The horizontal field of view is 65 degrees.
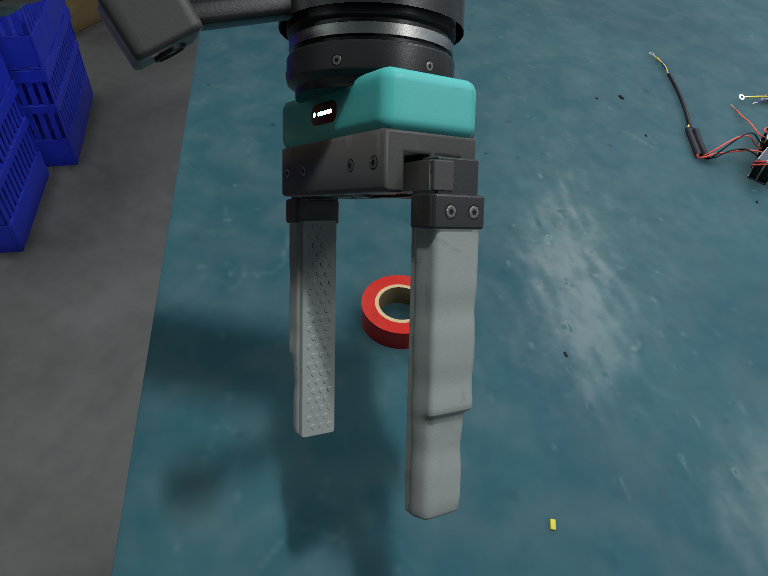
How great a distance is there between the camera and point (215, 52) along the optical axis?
78.5 centimetres

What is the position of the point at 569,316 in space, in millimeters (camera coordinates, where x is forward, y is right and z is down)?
(506, 155, 24)

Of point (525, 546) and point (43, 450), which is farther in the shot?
point (43, 450)

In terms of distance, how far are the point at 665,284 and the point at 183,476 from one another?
16.82 inches

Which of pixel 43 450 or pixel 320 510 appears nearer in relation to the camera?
pixel 320 510

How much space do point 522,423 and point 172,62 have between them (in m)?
2.29

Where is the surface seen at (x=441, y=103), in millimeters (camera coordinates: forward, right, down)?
(202, 19, -61)

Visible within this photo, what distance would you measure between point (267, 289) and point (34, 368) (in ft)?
3.53

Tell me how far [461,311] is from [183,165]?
492 mm

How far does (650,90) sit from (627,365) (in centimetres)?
47.7

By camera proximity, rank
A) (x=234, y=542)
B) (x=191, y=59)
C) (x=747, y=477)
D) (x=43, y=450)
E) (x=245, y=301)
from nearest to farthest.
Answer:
1. (x=234, y=542)
2. (x=747, y=477)
3. (x=245, y=301)
4. (x=43, y=450)
5. (x=191, y=59)

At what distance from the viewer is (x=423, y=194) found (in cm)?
19.0

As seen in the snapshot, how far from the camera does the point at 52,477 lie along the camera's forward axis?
1162 millimetres

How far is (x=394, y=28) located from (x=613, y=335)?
1.206 ft

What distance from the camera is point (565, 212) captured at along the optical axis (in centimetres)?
60.3

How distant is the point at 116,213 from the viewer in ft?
5.56

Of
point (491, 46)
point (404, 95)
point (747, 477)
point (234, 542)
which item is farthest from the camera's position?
point (491, 46)

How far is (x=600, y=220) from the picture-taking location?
59.8 centimetres

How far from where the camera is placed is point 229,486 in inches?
15.17

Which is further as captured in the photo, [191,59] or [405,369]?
[191,59]

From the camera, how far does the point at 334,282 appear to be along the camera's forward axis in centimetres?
28.0

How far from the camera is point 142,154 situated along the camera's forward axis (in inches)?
74.56

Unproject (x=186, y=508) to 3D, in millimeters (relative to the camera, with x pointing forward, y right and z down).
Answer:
(374, -122, 136)
